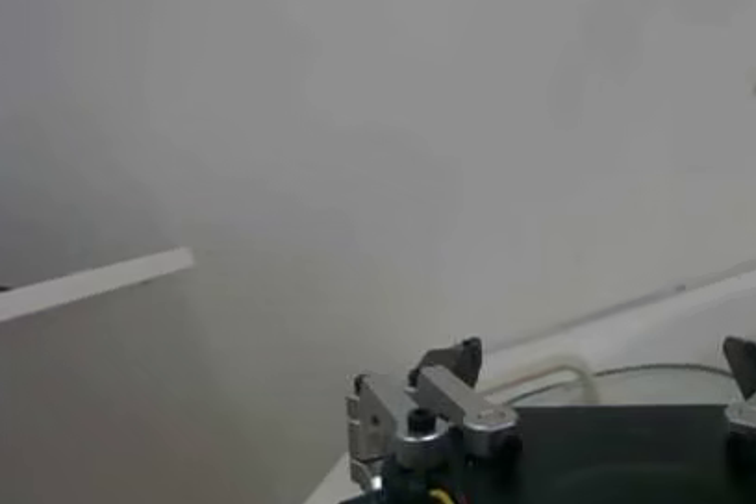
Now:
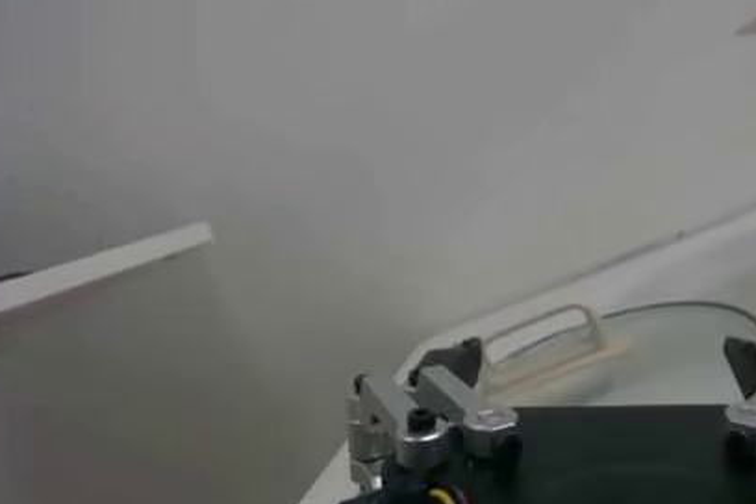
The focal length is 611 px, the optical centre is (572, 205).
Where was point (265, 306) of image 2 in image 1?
[246, 335]
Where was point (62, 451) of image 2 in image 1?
[15, 475]
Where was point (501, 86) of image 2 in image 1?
[506, 124]
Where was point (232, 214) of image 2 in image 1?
[221, 236]
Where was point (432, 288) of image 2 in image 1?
[421, 327]
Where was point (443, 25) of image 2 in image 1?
[453, 59]
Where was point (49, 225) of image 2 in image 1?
[30, 235]
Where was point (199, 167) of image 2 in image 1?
[191, 187]
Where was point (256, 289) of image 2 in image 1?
[238, 317]
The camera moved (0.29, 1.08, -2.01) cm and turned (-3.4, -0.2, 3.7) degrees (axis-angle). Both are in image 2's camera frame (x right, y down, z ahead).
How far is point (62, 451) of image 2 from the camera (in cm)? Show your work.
Match in image 1: (15, 475)
Lens distortion: too large to triangulate
Estimated depth ≈ 79.8 cm
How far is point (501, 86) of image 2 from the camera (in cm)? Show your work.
Match in image 1: (506, 124)
Lens distortion: small
Corrected for the turn = (506, 124) rotated by (3.4, 0.2, -3.7) degrees = (501, 91)
Disparity in y = 91 − 86 = 5 px, too small to triangulate
Estimated depth ≈ 71.9 cm
